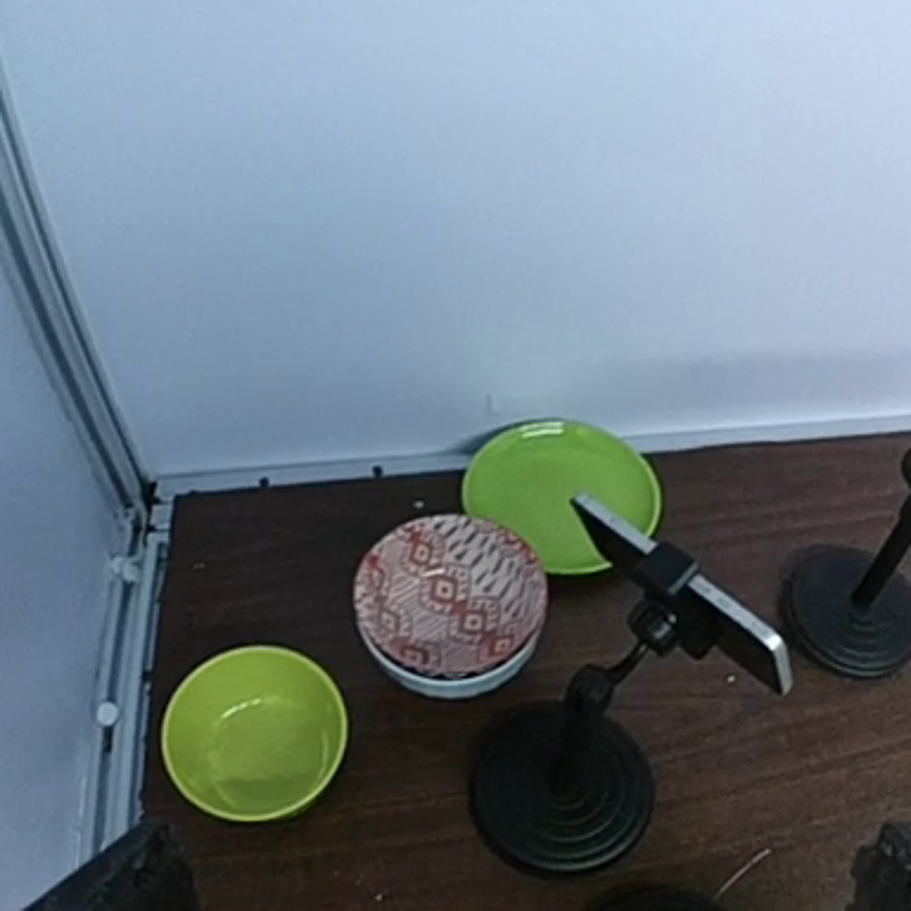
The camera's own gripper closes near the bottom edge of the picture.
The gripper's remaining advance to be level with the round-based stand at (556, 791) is 267 millimetres.
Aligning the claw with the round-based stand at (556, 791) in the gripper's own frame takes 19 millimetres right and 274 millimetres down.
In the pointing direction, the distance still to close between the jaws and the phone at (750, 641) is 228 millimetres.
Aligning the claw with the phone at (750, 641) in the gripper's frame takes 105 millimetres right and 134 millimetres down.
